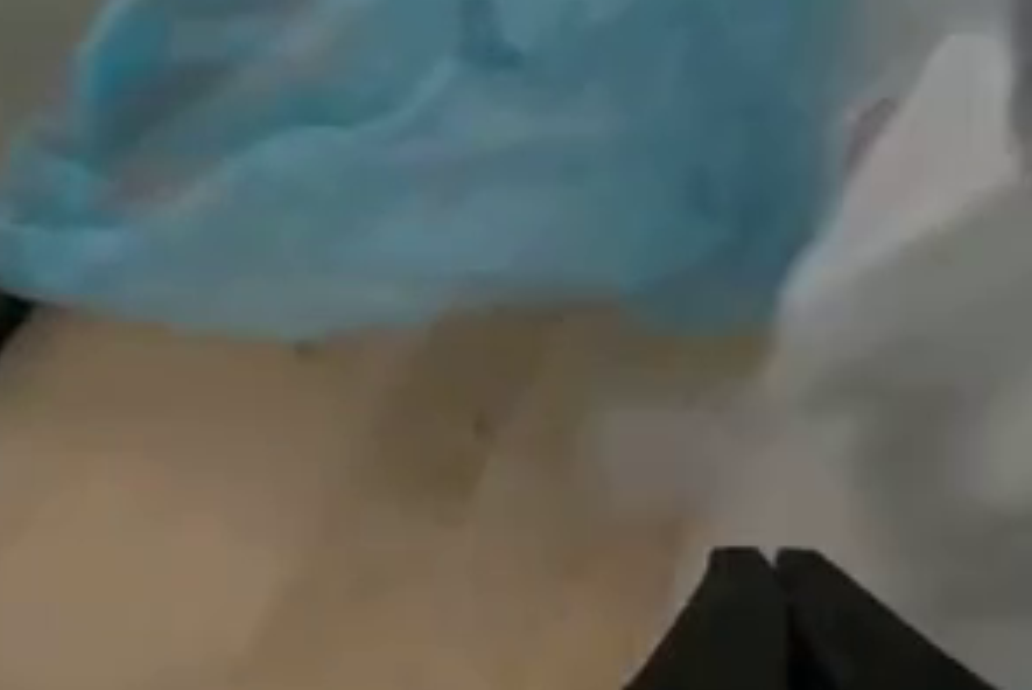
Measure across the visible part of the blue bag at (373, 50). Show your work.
True size ≈ 20.6 cm
Edges: (82, 50), (834, 50)
Size in pixels = 834 - 82 = 752 px
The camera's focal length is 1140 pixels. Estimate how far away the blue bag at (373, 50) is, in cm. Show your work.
Depth = focal length · true size / size in pixels = 1140 · 20.6 / 752 = 31.2 cm
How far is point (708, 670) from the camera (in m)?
0.078
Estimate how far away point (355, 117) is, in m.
0.299
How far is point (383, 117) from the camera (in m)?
0.296
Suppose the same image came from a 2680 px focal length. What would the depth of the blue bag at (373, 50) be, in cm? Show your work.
Depth = focal length · true size / size in pixels = 2680 · 20.6 / 752 = 73.4 cm
